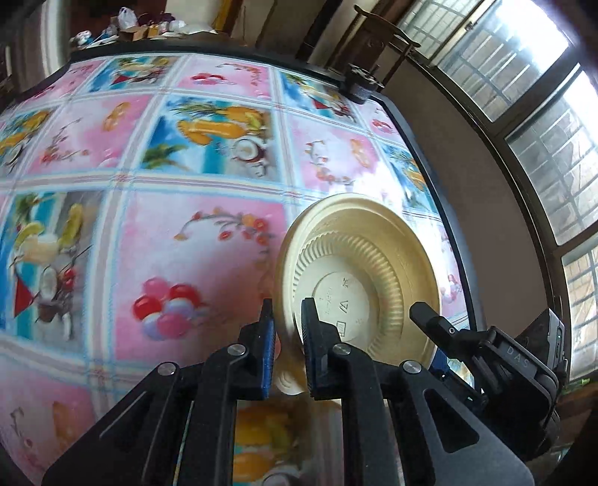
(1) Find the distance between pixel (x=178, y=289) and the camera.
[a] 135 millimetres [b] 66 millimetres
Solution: a
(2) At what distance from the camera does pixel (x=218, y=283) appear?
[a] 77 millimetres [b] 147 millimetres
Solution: b
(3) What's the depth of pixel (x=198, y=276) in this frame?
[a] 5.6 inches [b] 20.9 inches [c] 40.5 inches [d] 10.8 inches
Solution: a
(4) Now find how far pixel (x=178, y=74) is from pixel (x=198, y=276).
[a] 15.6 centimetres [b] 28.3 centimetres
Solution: b
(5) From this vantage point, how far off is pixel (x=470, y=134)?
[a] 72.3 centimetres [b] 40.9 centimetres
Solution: a
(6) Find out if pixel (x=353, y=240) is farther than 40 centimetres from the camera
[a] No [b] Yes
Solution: a
